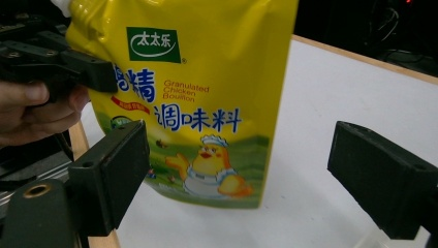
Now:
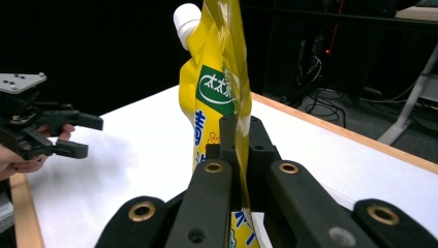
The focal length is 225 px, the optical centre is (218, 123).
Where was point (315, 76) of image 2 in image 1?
[387, 34]
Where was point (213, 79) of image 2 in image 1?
moved
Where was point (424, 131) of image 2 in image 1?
out of view
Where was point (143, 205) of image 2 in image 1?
on the gripper
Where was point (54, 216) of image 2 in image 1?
hidden
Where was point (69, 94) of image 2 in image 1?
hidden
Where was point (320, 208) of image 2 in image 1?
on the gripper
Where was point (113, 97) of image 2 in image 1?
hidden
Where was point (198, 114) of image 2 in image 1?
moved
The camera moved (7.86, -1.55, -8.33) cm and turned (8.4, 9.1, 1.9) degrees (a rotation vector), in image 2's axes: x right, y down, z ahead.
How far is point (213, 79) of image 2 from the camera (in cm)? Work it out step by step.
Same point in image 1: it moved, so can't triangulate
Depth ≈ 12.1 cm
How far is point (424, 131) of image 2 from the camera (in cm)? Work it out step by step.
Same point in image 1: out of view, so can't triangulate
Depth ≈ 148.8 cm
